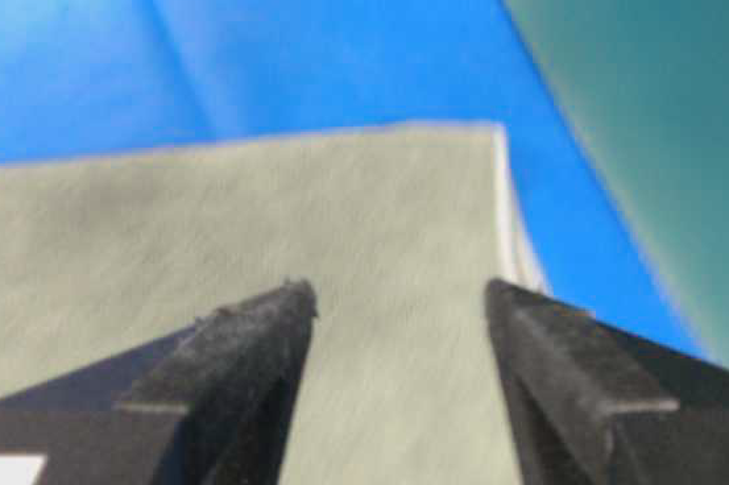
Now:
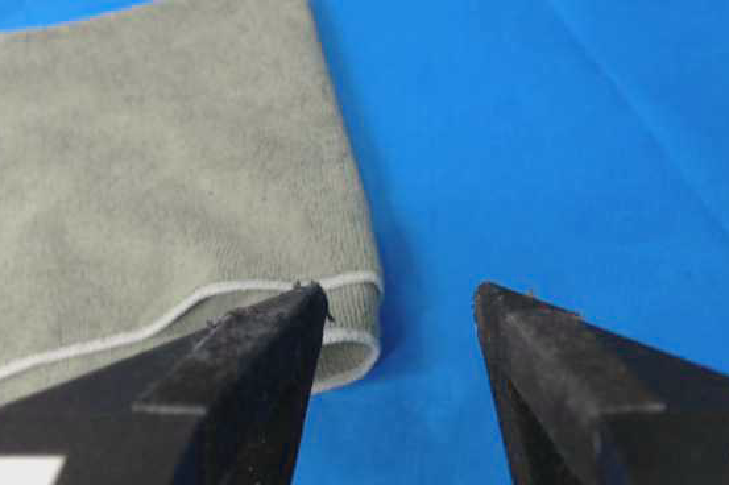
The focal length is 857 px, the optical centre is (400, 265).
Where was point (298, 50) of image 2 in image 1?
out of view
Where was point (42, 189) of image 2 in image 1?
out of view
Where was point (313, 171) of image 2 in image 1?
out of view
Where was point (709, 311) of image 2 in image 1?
out of view
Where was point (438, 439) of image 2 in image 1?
out of view
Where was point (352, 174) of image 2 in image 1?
out of view
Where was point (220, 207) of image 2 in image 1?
out of view
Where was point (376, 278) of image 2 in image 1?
out of view
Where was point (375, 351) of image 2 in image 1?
out of view
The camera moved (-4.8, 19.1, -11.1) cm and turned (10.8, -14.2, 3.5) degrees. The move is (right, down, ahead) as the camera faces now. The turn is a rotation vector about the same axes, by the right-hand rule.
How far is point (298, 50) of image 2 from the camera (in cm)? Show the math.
Match in image 1: out of view, so can't triangulate
Depth by eye ≈ 45.3 cm
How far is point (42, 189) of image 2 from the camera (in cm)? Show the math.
Match in image 1: out of view, so can't triangulate
Depth by eye ≈ 43.1 cm
